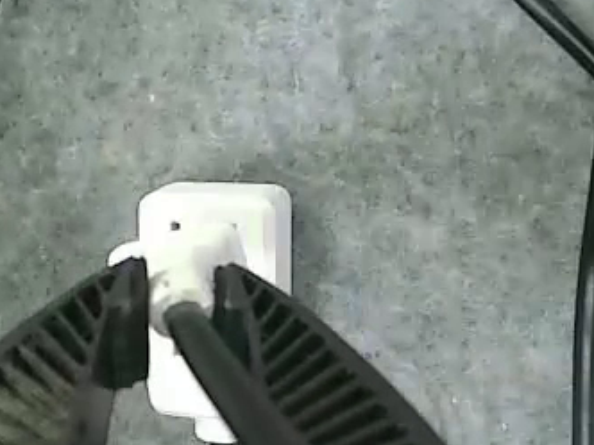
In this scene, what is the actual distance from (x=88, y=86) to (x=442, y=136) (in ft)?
0.302

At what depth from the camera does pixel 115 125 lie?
0.686ft

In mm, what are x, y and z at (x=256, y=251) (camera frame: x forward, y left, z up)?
(178, 9, -6)

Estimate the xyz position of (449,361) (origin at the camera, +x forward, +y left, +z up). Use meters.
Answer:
(0.195, -0.035, -0.032)

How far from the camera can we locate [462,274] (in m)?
0.195

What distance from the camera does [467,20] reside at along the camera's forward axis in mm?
194

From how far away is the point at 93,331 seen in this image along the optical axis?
11.0cm

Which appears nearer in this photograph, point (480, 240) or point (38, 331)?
point (38, 331)

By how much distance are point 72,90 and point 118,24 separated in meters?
0.022

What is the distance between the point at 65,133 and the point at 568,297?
0.424 ft

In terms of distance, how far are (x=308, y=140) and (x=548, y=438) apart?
8.5 cm

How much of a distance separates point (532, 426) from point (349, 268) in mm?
52

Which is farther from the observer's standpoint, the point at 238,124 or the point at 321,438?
the point at 238,124

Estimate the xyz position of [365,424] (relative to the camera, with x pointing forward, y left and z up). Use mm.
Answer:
(98, -8, -23)

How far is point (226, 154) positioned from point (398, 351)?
0.206 ft

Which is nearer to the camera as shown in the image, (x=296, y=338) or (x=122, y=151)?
(x=296, y=338)

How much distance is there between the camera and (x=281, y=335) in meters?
0.113

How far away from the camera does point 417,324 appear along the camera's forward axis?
0.197 meters

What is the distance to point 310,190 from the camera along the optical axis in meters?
0.200

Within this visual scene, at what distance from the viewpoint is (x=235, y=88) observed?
8.03 inches

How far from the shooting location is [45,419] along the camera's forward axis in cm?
9.3
